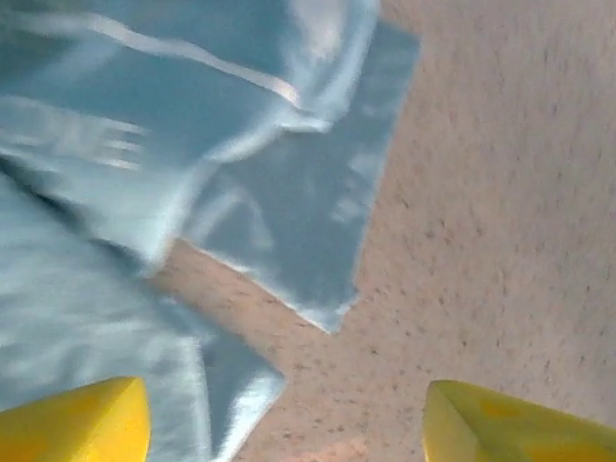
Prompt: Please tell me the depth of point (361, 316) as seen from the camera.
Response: ~264 millimeters

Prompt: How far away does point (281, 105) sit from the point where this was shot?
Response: ~165 millimeters

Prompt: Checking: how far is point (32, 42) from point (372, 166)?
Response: ~165 millimeters

